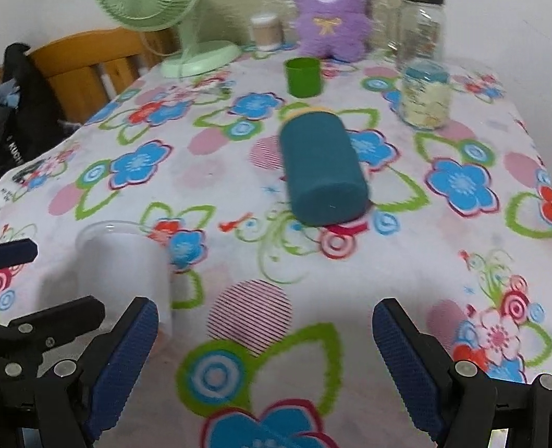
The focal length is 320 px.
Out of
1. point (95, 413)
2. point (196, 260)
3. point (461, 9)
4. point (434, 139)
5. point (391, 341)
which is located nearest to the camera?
point (95, 413)

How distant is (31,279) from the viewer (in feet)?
0.864

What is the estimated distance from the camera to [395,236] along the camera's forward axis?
250 mm

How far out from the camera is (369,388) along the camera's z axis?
0.175 m

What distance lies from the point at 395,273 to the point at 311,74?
0.297 m

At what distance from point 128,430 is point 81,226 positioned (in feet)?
0.741

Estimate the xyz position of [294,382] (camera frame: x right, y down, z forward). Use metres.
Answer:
(0.012, 0.099, 0.185)

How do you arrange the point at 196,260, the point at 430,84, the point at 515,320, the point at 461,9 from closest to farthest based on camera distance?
the point at 515,320, the point at 196,260, the point at 430,84, the point at 461,9

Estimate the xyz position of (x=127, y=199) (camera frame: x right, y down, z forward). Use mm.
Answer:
(-162, -26, 325)

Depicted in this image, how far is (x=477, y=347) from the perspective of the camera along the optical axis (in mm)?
177

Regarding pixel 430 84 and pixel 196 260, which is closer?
pixel 196 260

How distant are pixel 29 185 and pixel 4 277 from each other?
0.599ft

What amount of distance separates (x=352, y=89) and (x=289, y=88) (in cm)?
9.3

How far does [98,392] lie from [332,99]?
0.428 meters

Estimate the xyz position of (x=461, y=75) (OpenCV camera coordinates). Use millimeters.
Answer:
(328, -258, 452)

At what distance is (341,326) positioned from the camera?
0.206 m

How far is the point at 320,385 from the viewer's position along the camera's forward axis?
18.1 centimetres

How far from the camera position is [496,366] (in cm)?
16.4

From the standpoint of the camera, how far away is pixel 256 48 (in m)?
0.615

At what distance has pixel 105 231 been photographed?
7.74 inches

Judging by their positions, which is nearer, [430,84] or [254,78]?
[430,84]

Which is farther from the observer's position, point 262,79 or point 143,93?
point 143,93

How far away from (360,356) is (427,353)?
0.395ft
